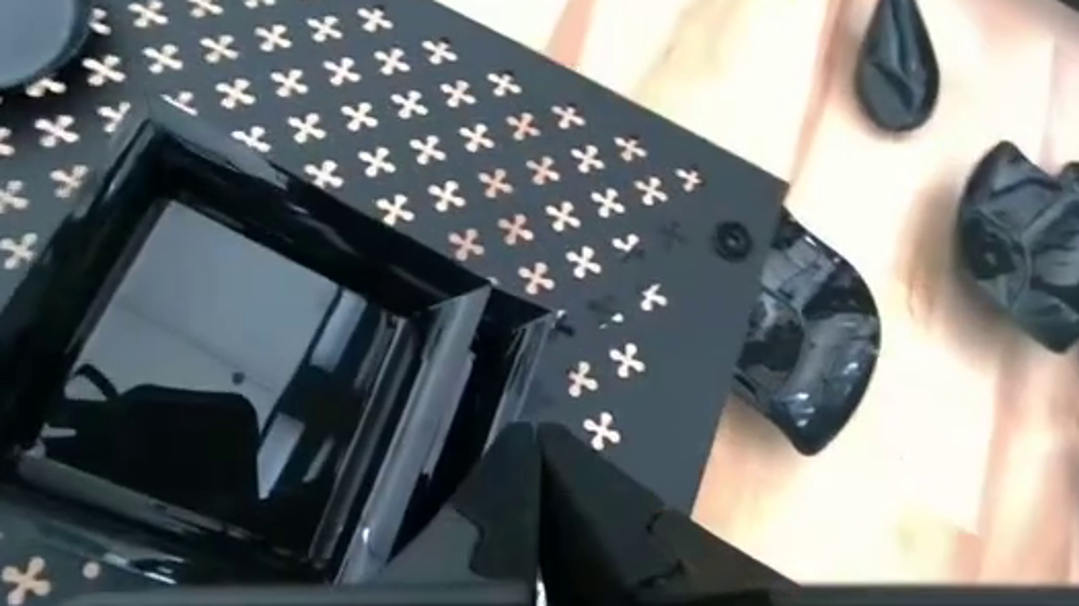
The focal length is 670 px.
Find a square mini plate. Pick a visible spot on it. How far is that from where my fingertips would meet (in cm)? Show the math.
Where the fingertips would meet: at (539, 459), depth ≈ 11.0 cm
Square mini plate: at (237, 391), depth ≈ 12.8 cm
Forward = object depth − fingertip depth = 12.8 − 11.0 = 1.8 cm
Right of the fingertips ≈ -5.6 cm
Down from the fingertips ≈ -1.0 cm
Straight-line distance = √(forward² + right² + down²) = √(1.8² + (-5.6)² + (-1.0)²) = 6.0 cm
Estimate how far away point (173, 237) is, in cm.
13.1
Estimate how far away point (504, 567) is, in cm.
6.2
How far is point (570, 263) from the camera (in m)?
0.140
